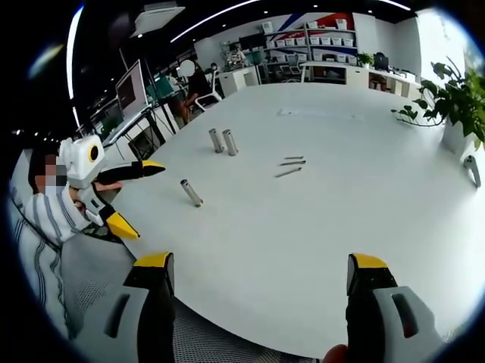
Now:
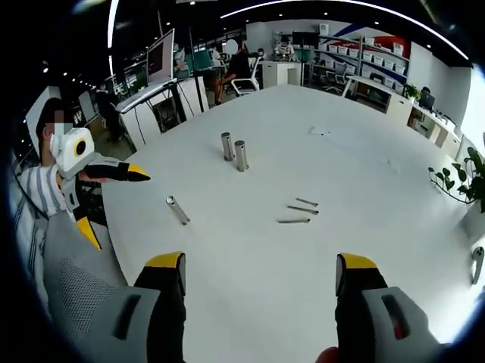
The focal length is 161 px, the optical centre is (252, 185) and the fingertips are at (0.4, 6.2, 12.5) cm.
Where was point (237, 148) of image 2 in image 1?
[225, 136]
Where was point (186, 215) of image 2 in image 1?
[199, 197]
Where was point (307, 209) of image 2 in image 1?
[296, 162]
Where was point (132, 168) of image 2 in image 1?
[146, 163]
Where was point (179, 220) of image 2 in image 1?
[194, 203]
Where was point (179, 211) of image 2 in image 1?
[193, 194]
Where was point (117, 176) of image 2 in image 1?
[132, 175]
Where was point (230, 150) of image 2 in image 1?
[219, 143]
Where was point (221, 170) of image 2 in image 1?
[216, 159]
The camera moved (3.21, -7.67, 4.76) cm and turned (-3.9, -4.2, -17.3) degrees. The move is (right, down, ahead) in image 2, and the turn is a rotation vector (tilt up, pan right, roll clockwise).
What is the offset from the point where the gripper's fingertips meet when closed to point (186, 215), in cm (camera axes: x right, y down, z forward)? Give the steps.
In image 1: (199, 197)
Lens distortion: small
Without the rotation = (199, 197) rotated by (3.9, 4.2, 17.3) degrees = (212, 172)
Shift in y = 172 - 215 = -43 px
Pixels from centre = 172 - 185 = -13 px
Depth = (focal length * move down - pixels from centre * move ahead) / shift = (161 * (-7.67) - (-13) * 4.76) / (-43) = (-1234.87 - (-61.88)) / (-43) = -1172.99 / (-43) = 27.3 cm
Right of the camera ~ -12.0 cm
Down from the camera ~ 5.4 cm
From the fingertips = (right, down, depth) - fingertips = (-12.0, 5.4, 27.3) - (0.4, 6.2, 12.5) = (-12.4, -0.8, 14.8) cm
Would closing now pinch that exact spot? no
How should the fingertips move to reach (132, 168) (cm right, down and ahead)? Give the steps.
In image 1: (146, 163)
Lens distortion: too large to triangulate
Depth ~ 22.6 cm
Right of the camera ~ -21.2 cm
Down from the camera ~ -3.0 cm
From the fingertips = (right, down, depth) - fingertips = (-21.2, -3.0, 22.6) - (0.4, 6.2, 12.5) = (-21.6, -9.2, 10.1) cm
Would closing now pinch that exact spot? no
